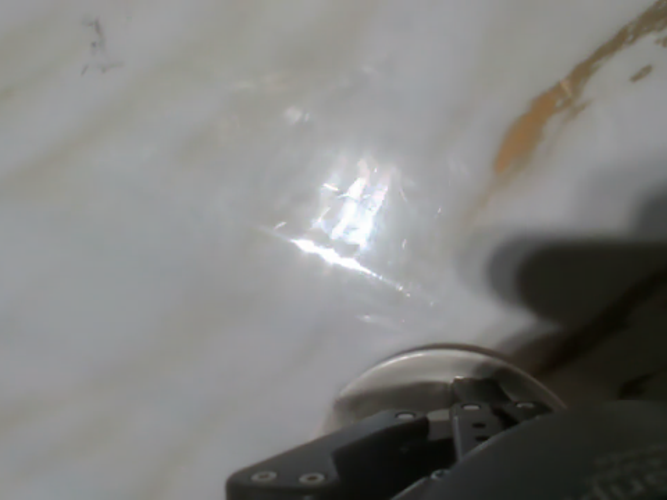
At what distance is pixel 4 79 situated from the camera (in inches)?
9.62

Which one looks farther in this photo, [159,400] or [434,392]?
[159,400]

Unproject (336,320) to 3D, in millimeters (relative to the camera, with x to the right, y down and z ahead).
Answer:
(1, 26, 230)

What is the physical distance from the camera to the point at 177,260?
0.778 ft

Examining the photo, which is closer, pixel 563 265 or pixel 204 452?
pixel 563 265

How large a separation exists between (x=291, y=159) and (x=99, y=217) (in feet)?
0.248

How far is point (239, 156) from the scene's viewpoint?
0.233 m

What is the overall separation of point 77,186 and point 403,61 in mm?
129

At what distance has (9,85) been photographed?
9.61 inches

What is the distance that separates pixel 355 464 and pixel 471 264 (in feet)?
0.386

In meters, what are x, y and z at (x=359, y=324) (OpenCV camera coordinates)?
(0.009, 0.027, 0.228)

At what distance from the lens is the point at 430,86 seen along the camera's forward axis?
222mm

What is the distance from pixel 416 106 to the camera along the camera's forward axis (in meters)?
0.223

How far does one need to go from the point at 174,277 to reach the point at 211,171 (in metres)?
0.042

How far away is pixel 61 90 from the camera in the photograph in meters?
0.241

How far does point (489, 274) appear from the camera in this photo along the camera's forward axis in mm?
221

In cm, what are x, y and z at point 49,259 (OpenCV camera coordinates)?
(-10.7, 0.3, 24.4)

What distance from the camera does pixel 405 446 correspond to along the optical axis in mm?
129

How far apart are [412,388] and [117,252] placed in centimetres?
12.0
